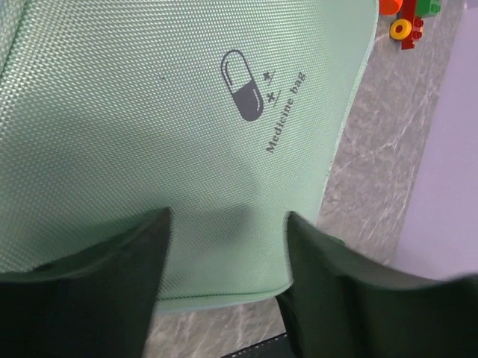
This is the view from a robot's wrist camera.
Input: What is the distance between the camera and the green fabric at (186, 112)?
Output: 0.137 m
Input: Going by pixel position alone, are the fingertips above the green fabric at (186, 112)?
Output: no
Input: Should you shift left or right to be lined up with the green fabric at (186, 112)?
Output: left
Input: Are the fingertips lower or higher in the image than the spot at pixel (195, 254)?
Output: higher
